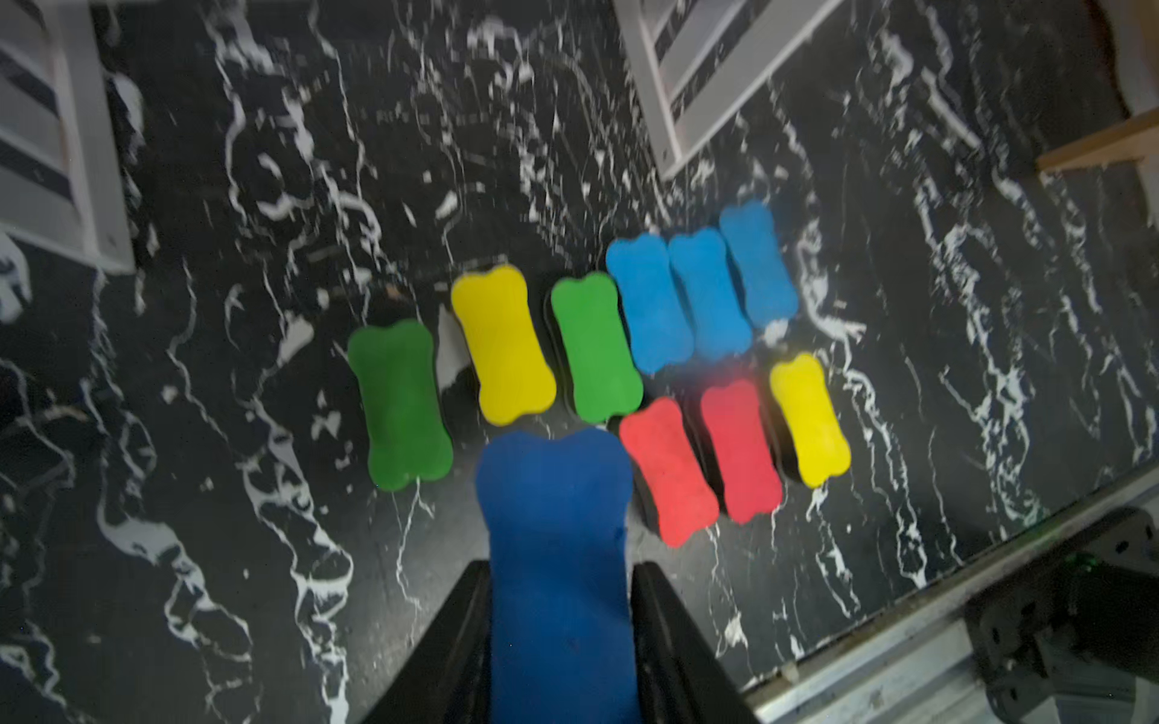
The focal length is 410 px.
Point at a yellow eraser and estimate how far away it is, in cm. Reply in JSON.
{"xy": [489, 297], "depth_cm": 20.3}
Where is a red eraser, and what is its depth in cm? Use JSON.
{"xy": [654, 438], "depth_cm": 21.4}
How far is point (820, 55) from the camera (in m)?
0.295
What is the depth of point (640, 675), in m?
0.084
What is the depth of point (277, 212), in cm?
20.1
